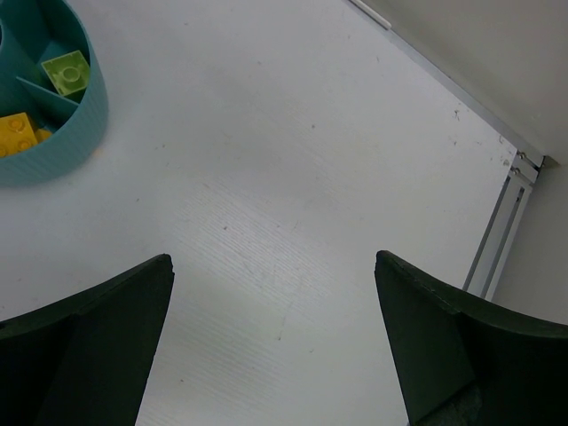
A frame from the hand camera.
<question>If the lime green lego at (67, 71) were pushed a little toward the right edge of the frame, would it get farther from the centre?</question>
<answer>No</answer>
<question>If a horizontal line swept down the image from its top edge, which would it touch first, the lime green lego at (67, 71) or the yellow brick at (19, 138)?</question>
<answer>The lime green lego</answer>
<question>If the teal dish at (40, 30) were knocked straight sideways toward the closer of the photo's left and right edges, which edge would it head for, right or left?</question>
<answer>Left</answer>
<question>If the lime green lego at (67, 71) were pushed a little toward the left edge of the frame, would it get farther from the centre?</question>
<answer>Yes</answer>
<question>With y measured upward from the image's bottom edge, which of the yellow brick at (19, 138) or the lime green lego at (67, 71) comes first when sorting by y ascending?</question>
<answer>The yellow brick</answer>
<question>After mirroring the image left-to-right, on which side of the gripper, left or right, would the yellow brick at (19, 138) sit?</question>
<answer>Right</answer>
